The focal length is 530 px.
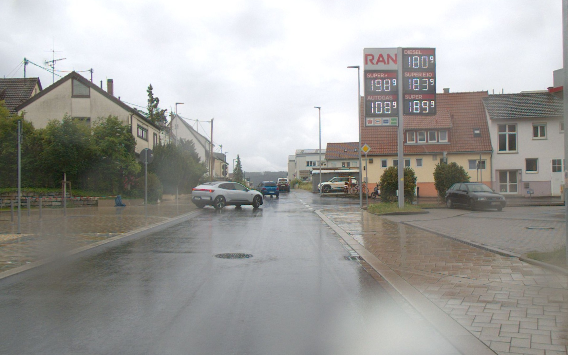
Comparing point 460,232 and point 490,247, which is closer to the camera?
point 490,247

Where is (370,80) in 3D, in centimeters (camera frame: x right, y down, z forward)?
(446, -474, 2706)

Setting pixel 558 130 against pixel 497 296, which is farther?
pixel 558 130

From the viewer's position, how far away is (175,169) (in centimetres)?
4439

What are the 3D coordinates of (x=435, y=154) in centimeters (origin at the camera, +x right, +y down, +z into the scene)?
(1393, -198, 4814)

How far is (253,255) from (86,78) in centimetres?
3601

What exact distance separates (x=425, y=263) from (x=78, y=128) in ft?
103

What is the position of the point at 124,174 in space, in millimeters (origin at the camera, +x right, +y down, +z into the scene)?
(-11800, -213, 39573)

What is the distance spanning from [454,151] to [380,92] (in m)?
25.0

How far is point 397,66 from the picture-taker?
25.1m

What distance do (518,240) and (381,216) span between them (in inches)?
440

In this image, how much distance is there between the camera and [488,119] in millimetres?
49039

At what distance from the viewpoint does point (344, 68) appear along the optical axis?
88.7 ft

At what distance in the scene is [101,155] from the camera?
37.8 meters

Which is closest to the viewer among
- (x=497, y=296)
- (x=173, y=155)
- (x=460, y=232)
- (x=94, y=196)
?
(x=497, y=296)

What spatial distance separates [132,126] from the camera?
39.8 m

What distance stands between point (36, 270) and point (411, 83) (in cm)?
1974

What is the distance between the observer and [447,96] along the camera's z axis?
170 feet

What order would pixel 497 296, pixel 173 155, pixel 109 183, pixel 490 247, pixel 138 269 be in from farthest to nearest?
pixel 173 155
pixel 109 183
pixel 490 247
pixel 138 269
pixel 497 296

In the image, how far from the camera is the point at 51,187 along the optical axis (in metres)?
39.0

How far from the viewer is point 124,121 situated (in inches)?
1685

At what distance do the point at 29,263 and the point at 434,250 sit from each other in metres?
8.05
